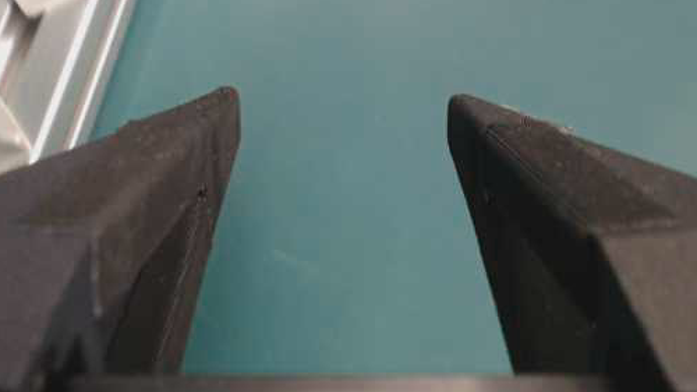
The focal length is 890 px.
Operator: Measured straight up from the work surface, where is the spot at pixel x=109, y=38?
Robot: It's 0.6 inches up.
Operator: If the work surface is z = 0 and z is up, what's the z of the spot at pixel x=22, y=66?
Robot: Its height is 1.2 inches.
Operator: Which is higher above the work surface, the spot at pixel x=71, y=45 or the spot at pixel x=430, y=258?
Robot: The spot at pixel x=71, y=45 is higher.
